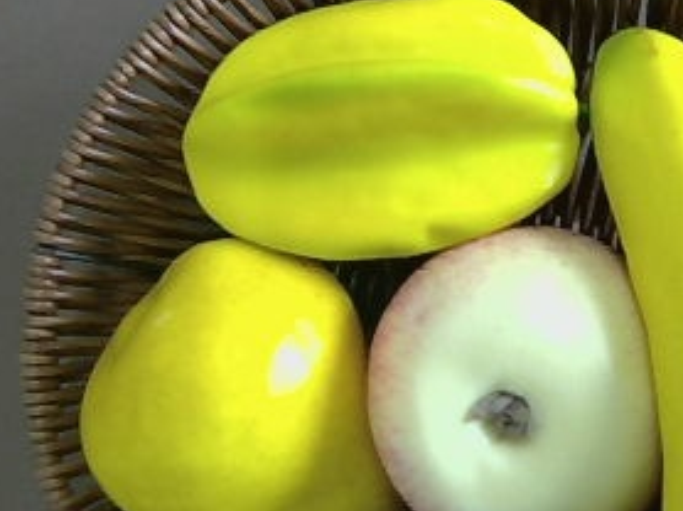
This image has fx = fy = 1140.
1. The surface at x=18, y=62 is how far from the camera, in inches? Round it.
Around 15 in
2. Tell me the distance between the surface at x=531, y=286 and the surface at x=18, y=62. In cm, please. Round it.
Around 20 cm
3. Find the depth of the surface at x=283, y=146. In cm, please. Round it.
Around 28 cm
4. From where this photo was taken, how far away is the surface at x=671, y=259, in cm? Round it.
Around 25 cm
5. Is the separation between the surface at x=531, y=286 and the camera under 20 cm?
No
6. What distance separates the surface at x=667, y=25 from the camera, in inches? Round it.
Around 12 in
